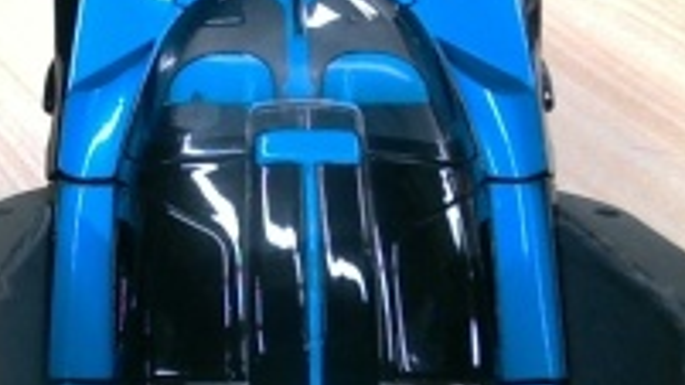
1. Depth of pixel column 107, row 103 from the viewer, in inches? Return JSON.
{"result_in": 3.2}
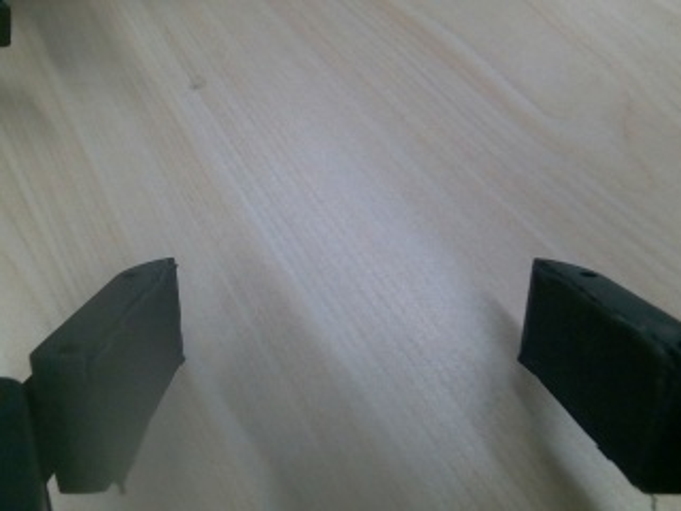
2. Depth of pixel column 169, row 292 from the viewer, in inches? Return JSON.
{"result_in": 3.2}
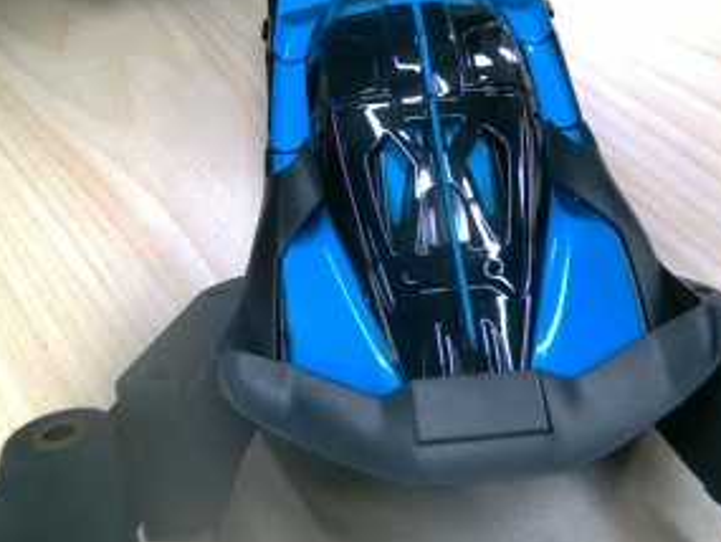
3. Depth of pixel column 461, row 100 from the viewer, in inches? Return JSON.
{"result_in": 3.3}
